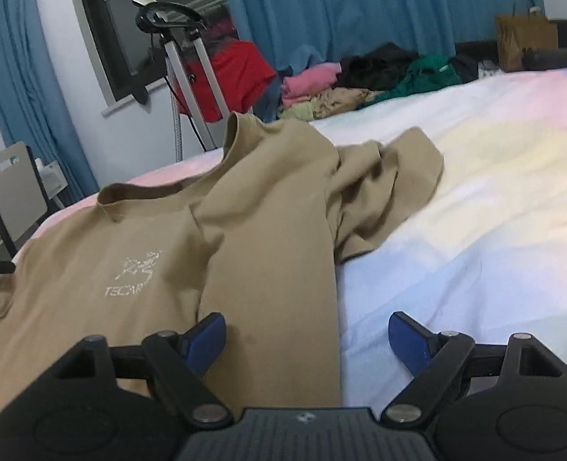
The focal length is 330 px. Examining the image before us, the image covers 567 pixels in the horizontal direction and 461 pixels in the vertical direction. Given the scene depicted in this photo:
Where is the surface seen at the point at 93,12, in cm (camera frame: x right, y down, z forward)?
(-108.7, -121.3, 131.6)

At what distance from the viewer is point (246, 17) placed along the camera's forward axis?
1.197 metres

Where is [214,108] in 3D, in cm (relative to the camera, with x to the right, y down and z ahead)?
(-26.2, -45.7, 116.2)

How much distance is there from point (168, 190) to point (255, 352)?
0.292 m

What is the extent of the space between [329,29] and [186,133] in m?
0.844

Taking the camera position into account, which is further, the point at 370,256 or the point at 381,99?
the point at 381,99

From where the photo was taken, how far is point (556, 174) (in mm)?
197

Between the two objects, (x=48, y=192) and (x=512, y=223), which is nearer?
(x=512, y=223)

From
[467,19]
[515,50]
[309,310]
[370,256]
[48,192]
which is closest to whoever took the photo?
[309,310]

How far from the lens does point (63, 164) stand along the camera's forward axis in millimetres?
1522

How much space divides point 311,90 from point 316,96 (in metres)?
0.031

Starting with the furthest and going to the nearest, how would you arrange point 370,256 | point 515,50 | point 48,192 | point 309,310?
point 48,192, point 515,50, point 370,256, point 309,310

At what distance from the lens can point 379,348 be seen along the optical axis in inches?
5.63

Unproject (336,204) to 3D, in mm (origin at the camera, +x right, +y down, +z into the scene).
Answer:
(37, -18, 229)

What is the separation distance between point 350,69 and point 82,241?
3.569 ft

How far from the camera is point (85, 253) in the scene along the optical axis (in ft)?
1.075

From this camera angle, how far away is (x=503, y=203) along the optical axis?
19.5 centimetres

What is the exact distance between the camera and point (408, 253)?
18.9 cm

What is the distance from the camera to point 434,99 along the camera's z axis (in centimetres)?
39.6

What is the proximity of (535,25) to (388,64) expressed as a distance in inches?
29.28

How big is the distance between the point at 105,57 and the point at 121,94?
0.259 meters

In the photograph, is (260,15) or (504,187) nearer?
(504,187)

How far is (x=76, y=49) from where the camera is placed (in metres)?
1.328
